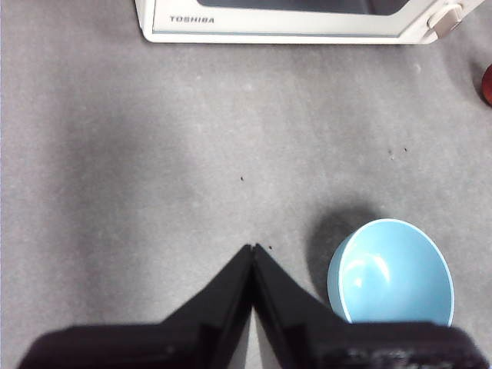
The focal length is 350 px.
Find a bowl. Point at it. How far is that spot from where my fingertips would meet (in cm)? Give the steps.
Where the fingertips would meet: pixel (254, 268), depth ≈ 12.3 cm
Bowl: pixel (391, 272), depth ≈ 36.5 cm
Forward = object depth − fingertip depth = 36.5 − 12.3 = 24.2 cm
Right of the fingertips ≈ 14.5 cm
Down from the fingertips ≈ 6.2 cm
Straight-line distance = √(forward² + right² + down²) = √(24.2² + 14.5² + 6.2²) = 28.9 cm
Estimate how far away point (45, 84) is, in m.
0.31
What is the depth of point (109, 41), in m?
0.34
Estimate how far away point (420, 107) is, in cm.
45.3
